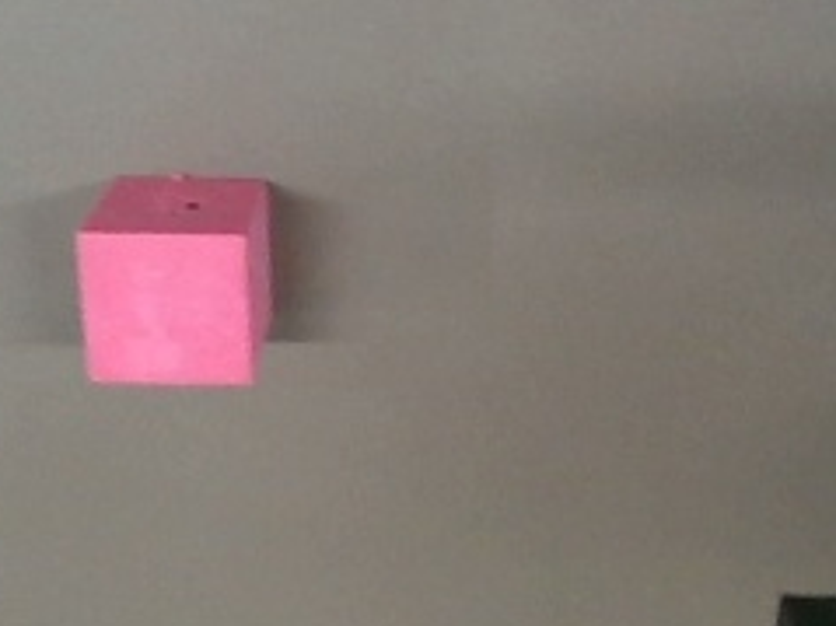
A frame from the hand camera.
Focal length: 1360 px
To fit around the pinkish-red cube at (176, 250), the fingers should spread 2.6 inches.
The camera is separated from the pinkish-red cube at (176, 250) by 18.8 inches.
